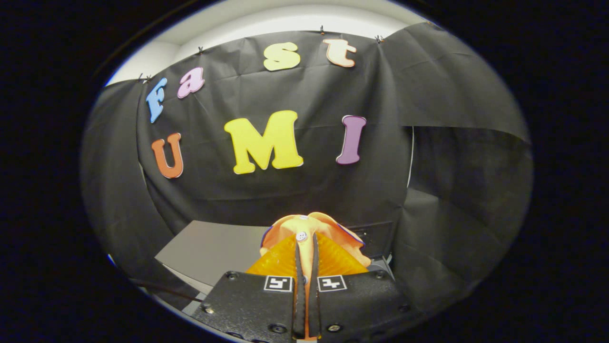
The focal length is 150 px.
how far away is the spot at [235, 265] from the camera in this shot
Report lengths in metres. 0.305
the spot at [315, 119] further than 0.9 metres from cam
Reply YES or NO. NO
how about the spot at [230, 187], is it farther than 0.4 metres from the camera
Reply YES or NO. YES
